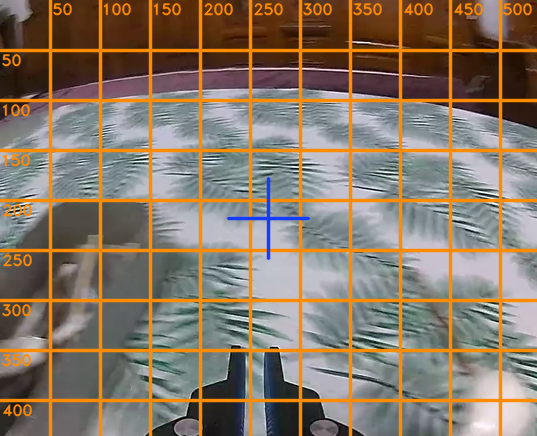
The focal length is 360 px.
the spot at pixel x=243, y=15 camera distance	115.6 cm.
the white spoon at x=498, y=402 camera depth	15.4 cm.
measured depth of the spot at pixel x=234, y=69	120.0 cm.
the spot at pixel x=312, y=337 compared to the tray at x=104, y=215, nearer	The spot at pixel x=312, y=337.
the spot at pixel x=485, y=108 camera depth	81.1 cm.
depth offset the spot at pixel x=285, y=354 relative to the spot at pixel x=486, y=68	-60.1 cm.
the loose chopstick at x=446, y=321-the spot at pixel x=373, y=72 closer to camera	The loose chopstick at x=446, y=321.
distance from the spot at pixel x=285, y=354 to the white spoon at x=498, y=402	13.9 cm.
